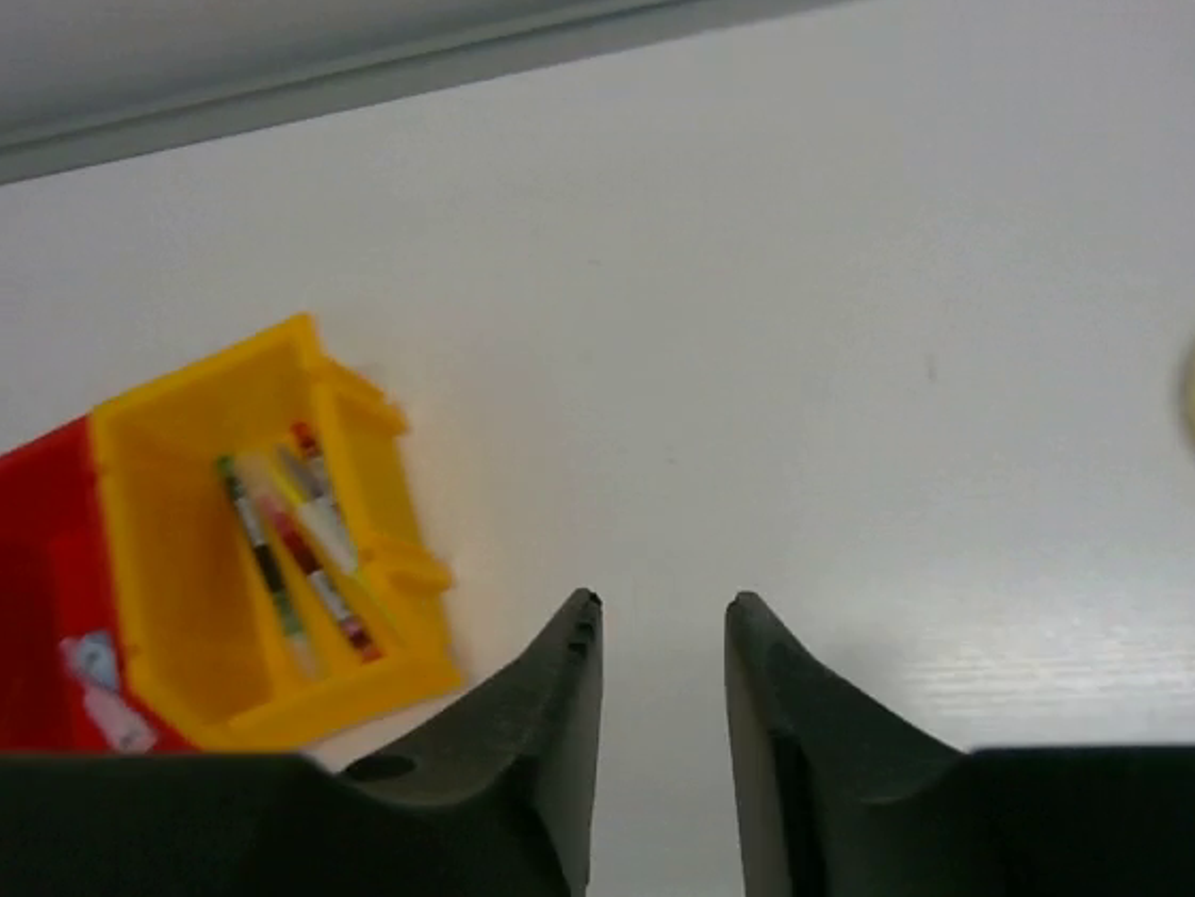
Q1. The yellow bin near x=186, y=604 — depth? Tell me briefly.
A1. Roughly 38.2 centimeters from the viewpoint.

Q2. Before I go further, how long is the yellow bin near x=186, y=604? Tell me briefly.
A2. Roughly 18.4 centimeters at its longest.

